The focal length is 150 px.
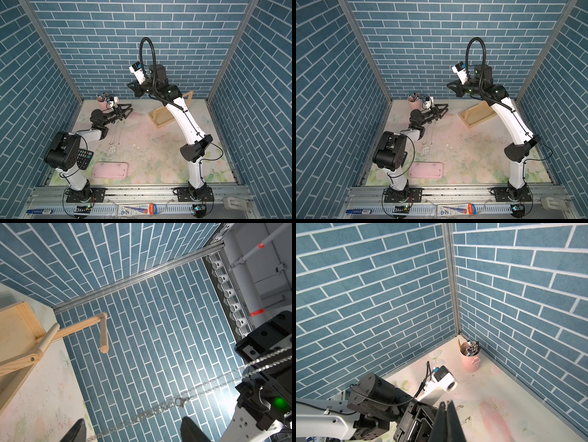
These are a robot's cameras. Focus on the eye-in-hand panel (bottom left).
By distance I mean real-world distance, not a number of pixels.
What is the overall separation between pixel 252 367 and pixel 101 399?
0.70m

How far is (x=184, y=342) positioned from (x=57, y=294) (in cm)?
64.5

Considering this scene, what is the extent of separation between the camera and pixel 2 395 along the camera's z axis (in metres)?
0.27

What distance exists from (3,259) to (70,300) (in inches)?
13.94

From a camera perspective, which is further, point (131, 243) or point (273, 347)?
point (131, 243)

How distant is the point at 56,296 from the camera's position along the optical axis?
63.0 centimetres

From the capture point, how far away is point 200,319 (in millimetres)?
785

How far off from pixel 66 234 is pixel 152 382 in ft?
2.16

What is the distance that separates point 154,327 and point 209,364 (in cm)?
33.4

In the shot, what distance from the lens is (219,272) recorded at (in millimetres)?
817

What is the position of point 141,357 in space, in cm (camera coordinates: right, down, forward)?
(-2.5, 12.6, 75.0)

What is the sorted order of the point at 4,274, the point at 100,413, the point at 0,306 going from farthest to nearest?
the point at 100,413, the point at 4,274, the point at 0,306

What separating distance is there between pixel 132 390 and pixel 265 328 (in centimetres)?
64.8

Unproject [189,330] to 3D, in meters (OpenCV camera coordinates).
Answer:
(0.218, -0.008, 0.776)

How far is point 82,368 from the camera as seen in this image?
726 mm

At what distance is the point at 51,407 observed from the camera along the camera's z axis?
1.385 feet

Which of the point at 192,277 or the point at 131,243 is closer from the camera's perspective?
the point at 131,243

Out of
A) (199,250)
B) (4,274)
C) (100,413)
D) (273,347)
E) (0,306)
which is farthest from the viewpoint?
(199,250)

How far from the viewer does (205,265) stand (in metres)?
0.81

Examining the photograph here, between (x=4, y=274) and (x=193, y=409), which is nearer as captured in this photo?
(x=4, y=274)

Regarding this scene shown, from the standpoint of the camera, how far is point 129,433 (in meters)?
0.73

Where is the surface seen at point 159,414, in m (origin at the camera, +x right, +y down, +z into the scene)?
(0.068, 0.397, 0.744)

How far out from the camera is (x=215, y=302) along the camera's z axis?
2.615ft
